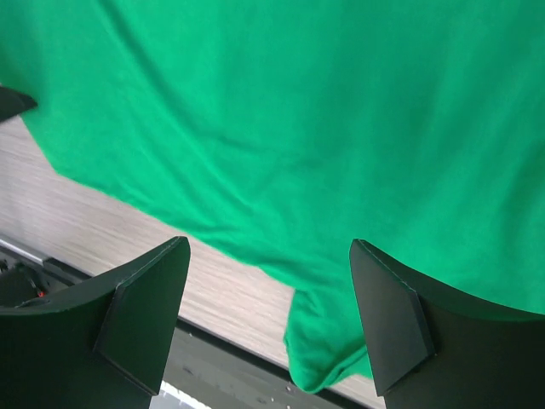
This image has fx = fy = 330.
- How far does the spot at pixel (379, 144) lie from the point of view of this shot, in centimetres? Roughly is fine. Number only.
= 21
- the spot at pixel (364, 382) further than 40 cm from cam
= No
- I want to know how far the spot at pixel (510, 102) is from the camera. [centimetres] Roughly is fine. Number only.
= 17
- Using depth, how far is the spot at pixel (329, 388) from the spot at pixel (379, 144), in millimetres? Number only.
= 234
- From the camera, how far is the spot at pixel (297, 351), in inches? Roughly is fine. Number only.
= 12
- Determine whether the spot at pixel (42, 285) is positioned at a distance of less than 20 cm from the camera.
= No
